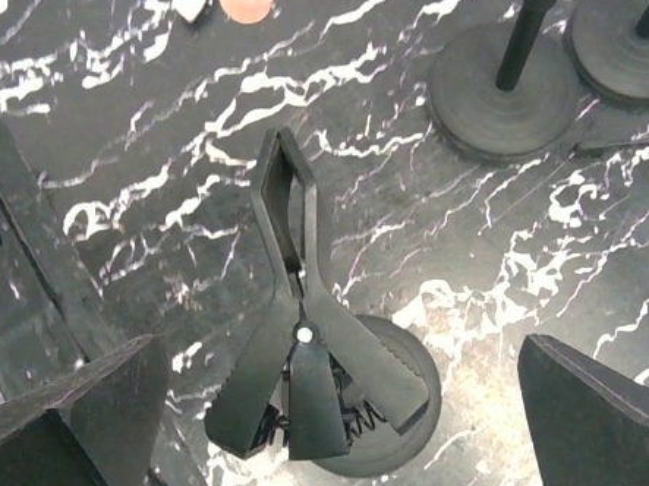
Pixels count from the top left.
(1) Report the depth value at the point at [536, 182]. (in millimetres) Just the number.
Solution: 467
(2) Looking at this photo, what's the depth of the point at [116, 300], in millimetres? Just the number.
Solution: 475
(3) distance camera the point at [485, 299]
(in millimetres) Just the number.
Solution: 448
